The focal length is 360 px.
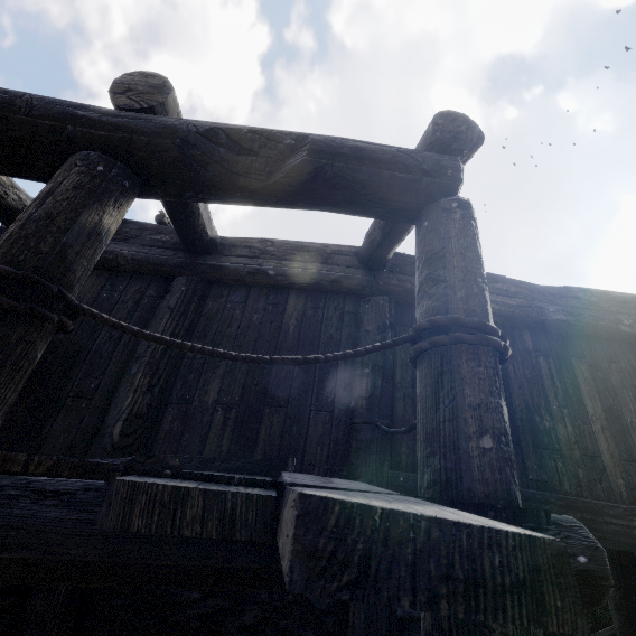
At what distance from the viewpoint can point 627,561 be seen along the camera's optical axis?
18.7 ft

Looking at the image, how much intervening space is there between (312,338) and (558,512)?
120 inches

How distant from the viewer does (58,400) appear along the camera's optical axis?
356 centimetres

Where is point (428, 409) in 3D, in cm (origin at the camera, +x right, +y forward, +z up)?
(54, 174, -44)

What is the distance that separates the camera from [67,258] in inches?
72.4

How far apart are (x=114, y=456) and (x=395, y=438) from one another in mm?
2695

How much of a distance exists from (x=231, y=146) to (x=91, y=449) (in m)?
2.94

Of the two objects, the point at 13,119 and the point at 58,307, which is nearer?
the point at 58,307

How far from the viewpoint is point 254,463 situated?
7.32 feet

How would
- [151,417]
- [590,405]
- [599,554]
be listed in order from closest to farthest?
[599,554] < [151,417] < [590,405]

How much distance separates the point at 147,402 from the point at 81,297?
1.61 m

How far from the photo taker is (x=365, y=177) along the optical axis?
2.31 metres

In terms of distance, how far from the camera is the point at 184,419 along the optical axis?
3583mm

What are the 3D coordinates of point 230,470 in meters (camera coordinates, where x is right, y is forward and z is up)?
(-0.53, 2.16, -0.92)

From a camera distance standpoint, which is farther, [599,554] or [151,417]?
[151,417]

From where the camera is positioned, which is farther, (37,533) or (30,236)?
(30,236)

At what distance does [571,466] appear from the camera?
3856mm

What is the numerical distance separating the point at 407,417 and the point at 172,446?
2397mm

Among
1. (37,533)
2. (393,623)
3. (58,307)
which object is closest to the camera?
(37,533)

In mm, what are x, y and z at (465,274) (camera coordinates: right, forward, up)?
(822, 1983, 240)

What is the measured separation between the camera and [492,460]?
1507 millimetres

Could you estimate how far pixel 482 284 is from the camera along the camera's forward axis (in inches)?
77.6

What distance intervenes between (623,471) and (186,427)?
471 centimetres
